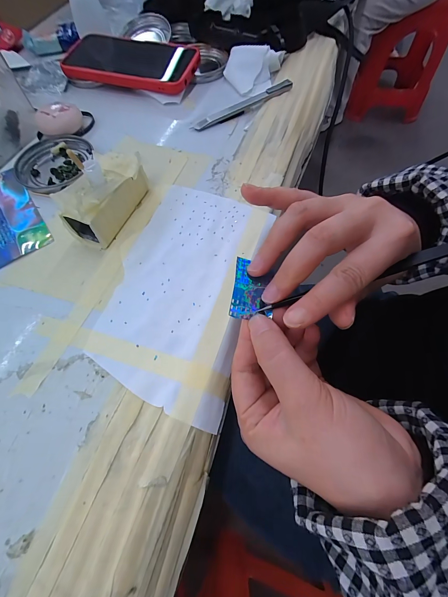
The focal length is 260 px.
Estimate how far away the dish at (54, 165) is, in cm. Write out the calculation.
Endpoints: (17, 158), (92, 158)
Real size ≈ 7.9 cm
Size in the image = 92 − 17 = 75 px
Depth = focal length × real size ÷ size in the image = 260 × 7.9 ÷ 75 = 27.4 cm
